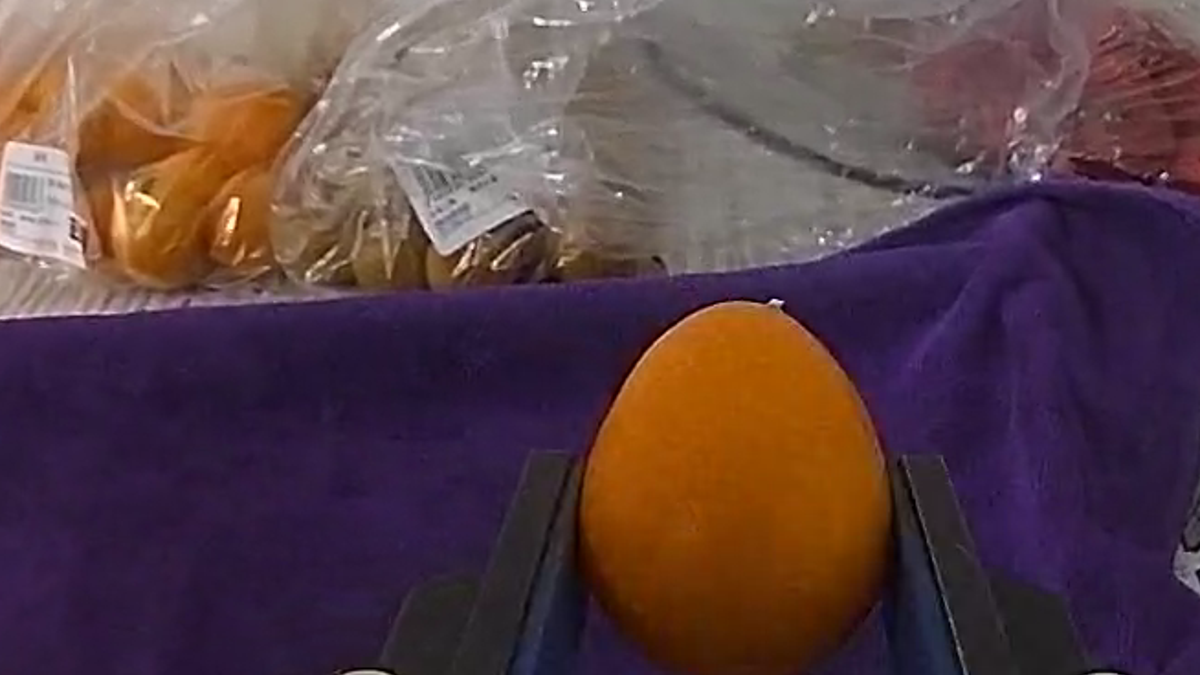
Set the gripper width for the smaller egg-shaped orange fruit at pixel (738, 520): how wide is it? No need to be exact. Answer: It measures about 3 cm.
